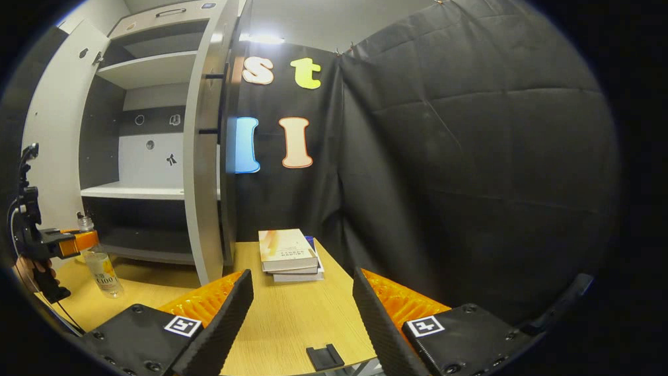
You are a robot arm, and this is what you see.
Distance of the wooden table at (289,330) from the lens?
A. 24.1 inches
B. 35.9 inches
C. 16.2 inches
C
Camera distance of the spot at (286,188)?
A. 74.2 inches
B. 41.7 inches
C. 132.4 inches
B
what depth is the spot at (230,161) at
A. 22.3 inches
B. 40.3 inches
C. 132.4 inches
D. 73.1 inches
A
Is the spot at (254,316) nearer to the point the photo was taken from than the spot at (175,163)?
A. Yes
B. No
A
